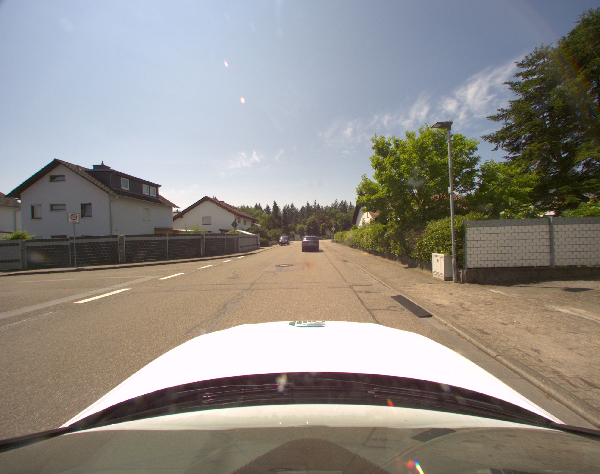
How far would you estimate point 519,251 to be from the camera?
6714 millimetres

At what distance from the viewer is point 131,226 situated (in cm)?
2214

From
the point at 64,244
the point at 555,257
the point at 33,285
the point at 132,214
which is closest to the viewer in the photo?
the point at 555,257

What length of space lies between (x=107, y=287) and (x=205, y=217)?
31908 millimetres

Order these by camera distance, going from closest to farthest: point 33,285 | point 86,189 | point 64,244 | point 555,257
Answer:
point 555,257
point 33,285
point 64,244
point 86,189

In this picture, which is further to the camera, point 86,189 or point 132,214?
point 132,214

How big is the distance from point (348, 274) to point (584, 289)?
599cm

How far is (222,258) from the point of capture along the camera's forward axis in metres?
17.1

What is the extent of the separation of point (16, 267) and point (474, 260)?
2424 cm

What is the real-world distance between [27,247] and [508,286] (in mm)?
24162

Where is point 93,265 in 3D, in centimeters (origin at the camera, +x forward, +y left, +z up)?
(1359, 1277, -177)

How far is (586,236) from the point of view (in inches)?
263

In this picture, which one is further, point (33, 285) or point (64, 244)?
point (64, 244)

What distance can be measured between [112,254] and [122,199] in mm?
8816

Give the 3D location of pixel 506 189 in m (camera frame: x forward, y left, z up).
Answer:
(9.76, -8.81, 1.97)

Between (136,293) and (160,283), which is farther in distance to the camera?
(160,283)

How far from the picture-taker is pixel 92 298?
5693mm

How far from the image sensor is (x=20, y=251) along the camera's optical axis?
14005 millimetres

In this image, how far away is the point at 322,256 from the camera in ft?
54.1

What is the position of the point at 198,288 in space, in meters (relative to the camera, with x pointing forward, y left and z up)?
(6.69, 3.15, -1.54)

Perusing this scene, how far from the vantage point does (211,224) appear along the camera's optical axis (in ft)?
121

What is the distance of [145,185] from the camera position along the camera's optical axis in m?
25.0

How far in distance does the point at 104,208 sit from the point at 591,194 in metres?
33.3
